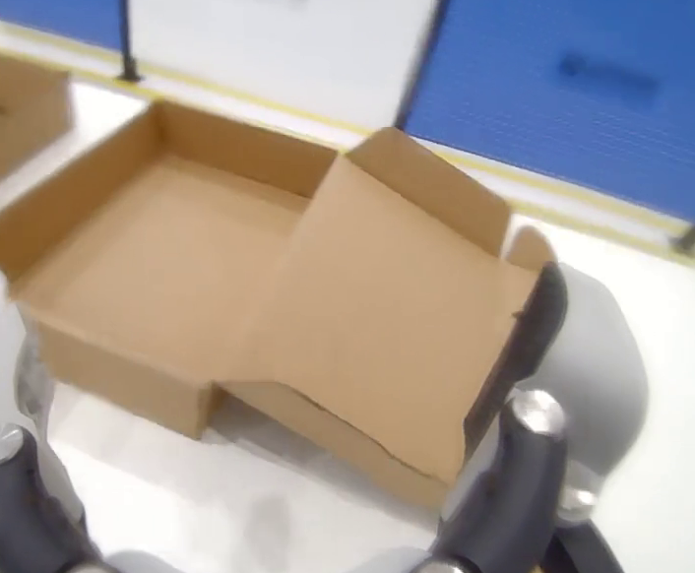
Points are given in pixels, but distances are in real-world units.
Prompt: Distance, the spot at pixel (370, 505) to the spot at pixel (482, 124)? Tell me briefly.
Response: About 226.6 centimeters.

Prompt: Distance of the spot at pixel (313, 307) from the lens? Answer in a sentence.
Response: I'd estimate 34.6 centimeters.

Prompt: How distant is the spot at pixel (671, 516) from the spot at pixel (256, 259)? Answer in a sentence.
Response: It's about 38.9 centimeters.

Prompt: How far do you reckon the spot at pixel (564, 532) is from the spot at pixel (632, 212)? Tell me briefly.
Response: Around 276.4 centimeters.

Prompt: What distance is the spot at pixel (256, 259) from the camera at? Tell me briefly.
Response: Maybe 44.8 centimeters.

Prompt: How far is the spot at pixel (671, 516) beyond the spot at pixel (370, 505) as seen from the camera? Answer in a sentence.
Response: It's 5.6 centimeters deeper.

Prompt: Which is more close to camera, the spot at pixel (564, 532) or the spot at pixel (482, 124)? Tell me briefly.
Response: The spot at pixel (564, 532), it seems.

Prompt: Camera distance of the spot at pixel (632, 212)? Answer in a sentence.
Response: The depth is 246.8 centimeters.

